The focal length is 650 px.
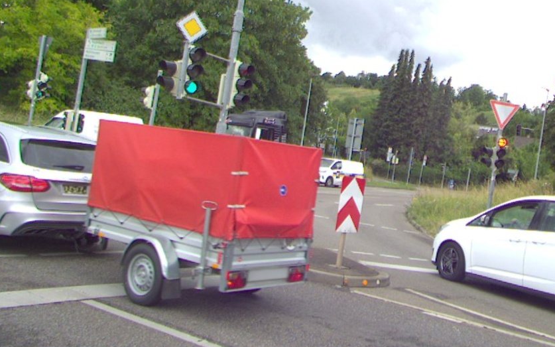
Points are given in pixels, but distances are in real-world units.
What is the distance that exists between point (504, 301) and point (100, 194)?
5557 mm

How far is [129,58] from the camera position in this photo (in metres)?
57.9

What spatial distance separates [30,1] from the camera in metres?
52.7

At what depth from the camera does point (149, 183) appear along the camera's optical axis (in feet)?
21.4

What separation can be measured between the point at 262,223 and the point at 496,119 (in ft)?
43.1

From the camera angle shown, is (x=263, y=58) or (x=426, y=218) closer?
(x=426, y=218)

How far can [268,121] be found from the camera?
3387 cm

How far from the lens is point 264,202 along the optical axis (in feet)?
18.4

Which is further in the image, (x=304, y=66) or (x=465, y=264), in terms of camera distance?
(x=304, y=66)

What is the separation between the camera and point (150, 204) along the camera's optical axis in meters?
6.52

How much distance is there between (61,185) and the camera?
24.9 feet

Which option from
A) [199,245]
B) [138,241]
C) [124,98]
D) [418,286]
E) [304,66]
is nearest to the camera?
[199,245]

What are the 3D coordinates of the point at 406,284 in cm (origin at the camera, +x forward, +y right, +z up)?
(926, 186, -154)

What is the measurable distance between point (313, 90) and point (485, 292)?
63084mm

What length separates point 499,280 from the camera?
9.57 m

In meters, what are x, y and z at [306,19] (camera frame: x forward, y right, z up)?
(63.04, 2.84, 14.19)

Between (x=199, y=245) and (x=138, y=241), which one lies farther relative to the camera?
(x=138, y=241)

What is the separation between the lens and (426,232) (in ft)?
66.1

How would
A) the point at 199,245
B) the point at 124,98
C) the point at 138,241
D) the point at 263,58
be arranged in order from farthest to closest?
1. the point at 263,58
2. the point at 124,98
3. the point at 138,241
4. the point at 199,245

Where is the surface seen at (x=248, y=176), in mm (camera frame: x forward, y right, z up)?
(5740, -228, -21)

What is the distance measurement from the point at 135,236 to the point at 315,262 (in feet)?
5.92

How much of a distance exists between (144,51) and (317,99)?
2080 centimetres

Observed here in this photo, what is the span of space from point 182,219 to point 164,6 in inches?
2207
